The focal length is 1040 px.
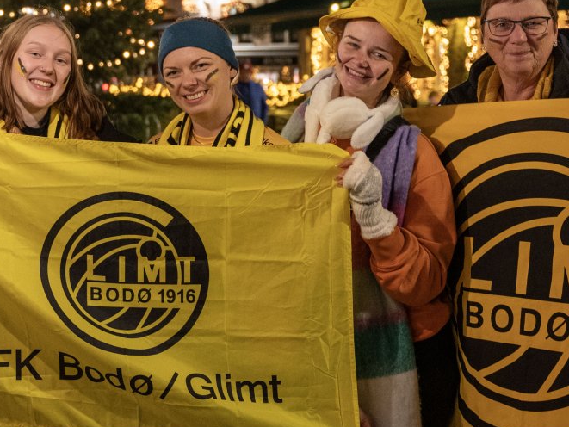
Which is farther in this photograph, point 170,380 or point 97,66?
point 97,66

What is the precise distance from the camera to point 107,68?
44.8 feet

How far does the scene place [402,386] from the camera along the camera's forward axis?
314 cm

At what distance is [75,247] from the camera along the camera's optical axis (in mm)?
3164

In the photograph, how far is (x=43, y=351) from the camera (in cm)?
316

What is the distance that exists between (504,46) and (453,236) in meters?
0.74

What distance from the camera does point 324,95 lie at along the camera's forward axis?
3209 mm

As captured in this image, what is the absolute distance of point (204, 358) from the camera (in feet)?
10.3

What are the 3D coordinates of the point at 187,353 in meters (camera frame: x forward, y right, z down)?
(3.15, -0.29, 0.42)

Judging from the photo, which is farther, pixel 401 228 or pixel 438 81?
pixel 438 81

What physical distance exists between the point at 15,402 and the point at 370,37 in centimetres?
154

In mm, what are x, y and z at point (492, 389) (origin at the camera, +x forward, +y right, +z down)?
(3275, 627, 532)

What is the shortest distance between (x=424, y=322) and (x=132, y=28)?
36.4 ft

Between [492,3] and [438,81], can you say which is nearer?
[492,3]

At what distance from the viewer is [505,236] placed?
3.28 m

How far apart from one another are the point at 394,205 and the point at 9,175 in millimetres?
1170

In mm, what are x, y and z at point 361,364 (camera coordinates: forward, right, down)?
(3143, 222, 445)

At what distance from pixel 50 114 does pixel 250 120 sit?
2.17ft

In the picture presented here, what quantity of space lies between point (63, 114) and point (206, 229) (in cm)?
65

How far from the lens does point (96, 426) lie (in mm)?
3159

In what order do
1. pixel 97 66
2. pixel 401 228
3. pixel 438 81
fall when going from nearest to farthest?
pixel 401 228, pixel 97 66, pixel 438 81

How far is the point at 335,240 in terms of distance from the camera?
3.09m

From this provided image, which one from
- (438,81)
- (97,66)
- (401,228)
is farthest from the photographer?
(438,81)
